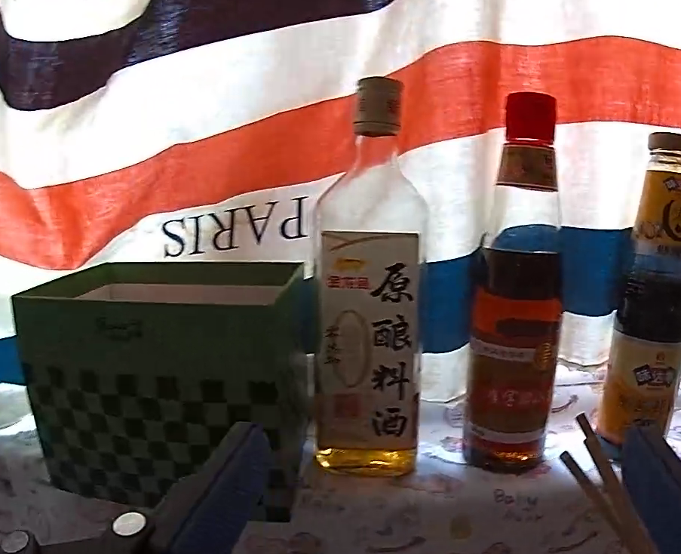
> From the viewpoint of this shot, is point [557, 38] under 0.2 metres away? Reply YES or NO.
NO.
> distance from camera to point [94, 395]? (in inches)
9.2 inches.
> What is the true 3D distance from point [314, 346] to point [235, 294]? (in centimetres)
9.0 centimetres.
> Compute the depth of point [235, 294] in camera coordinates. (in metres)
0.346 metres.
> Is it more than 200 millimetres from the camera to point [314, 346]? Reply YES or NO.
YES.
